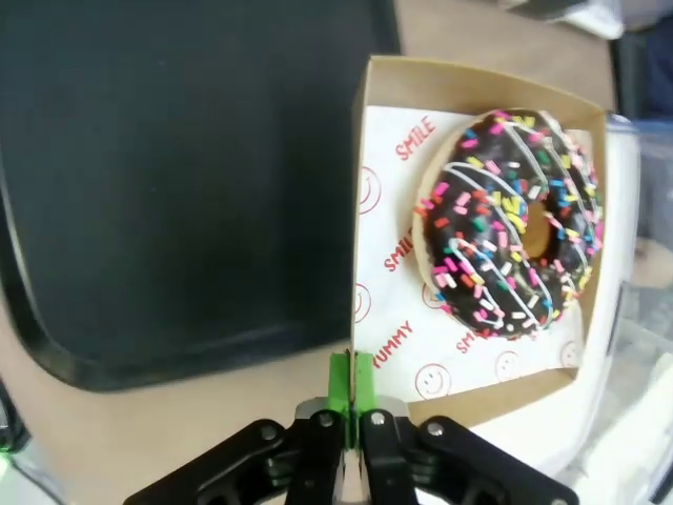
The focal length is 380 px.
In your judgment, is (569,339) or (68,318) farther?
(68,318)

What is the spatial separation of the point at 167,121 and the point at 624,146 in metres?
0.43

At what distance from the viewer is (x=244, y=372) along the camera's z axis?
0.24 m

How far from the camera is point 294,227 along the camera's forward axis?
0.742 ft

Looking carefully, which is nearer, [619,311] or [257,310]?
[257,310]

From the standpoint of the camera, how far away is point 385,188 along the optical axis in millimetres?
132

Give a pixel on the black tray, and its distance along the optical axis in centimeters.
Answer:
[158, 157], 18.9 centimeters

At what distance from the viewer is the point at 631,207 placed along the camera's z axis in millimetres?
329

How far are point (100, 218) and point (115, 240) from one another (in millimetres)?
16

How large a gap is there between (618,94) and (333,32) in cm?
33.5

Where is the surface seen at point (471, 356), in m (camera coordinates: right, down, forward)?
(0.058, 0.041, 0.153)

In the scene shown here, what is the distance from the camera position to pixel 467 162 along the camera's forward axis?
0.360ft

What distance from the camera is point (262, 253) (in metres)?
0.22

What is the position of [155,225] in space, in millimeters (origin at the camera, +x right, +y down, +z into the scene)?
(-103, -20, 198)

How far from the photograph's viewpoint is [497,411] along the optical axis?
14.9 cm

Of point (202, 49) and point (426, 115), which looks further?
point (202, 49)

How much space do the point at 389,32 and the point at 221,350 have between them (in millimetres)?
226

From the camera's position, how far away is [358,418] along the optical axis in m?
0.11
